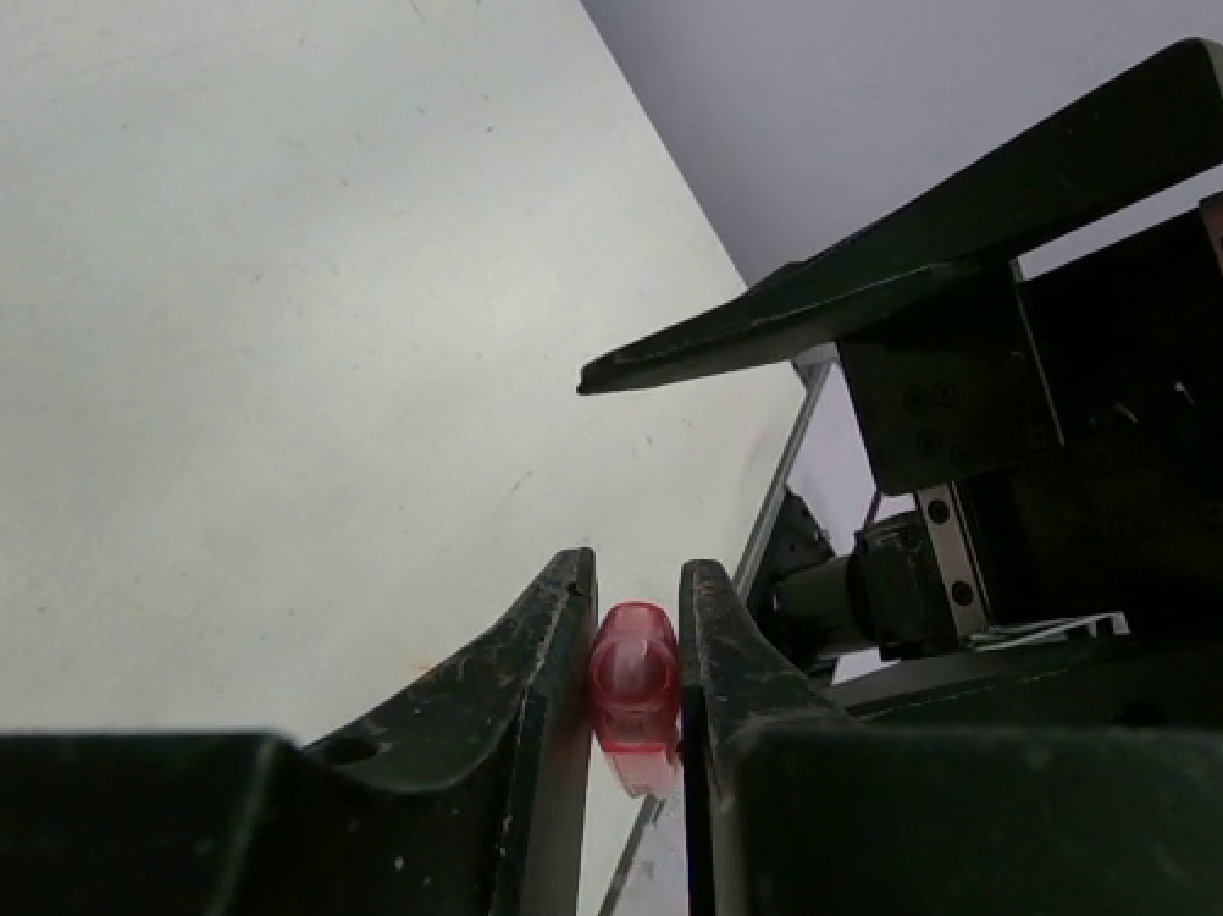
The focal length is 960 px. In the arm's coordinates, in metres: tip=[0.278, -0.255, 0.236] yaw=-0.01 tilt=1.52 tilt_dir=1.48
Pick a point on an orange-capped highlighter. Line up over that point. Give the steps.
Orange-capped highlighter: pixel (635, 687)
Where the gripper would land: (17, 798)
Gap right in the image ≈ -0.011 m (measured parallel to the ground, though from here the point appears right of the landing spot)
Gap up in the image ≈ -0.023 m (measured parallel to the ground, though from here the point appears above the landing spot)
Image right, in the arm's axes = (cos(yaw), sin(yaw)) = (cos(-0.01), sin(-0.01)) = (1.000, -0.010)
Image up, in the arm's axes = (-sin(yaw), cos(yaw)) = (0.010, 1.000)
Move = gap right · image right + gap up · image up = -0.011 · (1.000, -0.010) + (-0.023) · (0.010, 1.000) = (-0.011, -0.023) m
New position = tip + move = (0.278, -0.255) + (-0.011, -0.023) = (0.267, -0.278) m
Distance to move = √((-0.011)² + (-0.023)²) = 0.025 m
Lined up already (within 0.02 m)? 0.025 ≥ 0.02, so no
